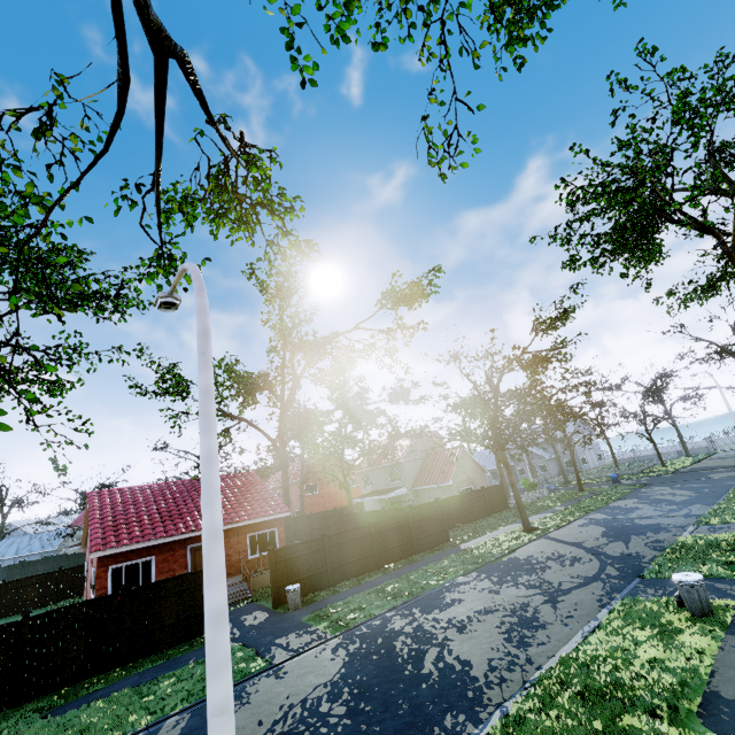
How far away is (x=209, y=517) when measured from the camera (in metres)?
4.09

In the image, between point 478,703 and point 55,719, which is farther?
point 55,719

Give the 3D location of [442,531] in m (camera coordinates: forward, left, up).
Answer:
(24.17, -4.95, -10.76)

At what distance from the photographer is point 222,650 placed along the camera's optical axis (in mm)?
3729

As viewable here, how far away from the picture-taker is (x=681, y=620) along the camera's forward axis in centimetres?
927

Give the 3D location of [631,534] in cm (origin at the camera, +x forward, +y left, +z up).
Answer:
(1870, -1341, -850)

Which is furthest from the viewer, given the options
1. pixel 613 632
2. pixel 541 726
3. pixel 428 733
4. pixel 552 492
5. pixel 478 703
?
pixel 552 492

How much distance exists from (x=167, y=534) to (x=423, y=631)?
15019mm

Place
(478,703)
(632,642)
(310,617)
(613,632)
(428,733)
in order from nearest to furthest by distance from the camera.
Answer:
1. (428,733)
2. (478,703)
3. (632,642)
4. (613,632)
5. (310,617)

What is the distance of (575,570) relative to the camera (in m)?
14.9

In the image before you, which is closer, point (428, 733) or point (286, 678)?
point (428, 733)

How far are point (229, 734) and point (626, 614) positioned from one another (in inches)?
443

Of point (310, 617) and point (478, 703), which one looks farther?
point (310, 617)

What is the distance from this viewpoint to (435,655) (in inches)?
397

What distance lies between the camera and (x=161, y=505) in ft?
73.0

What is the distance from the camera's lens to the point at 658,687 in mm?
7027

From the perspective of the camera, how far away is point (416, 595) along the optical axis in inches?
609

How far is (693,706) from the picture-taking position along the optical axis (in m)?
6.49

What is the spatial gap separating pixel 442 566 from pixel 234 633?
1002 cm

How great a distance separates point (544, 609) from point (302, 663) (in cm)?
776

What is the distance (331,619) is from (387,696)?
20.6ft

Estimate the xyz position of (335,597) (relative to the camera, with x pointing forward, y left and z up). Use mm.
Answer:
(16750, 1439, -10495)

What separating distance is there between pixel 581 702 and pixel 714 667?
2.91m
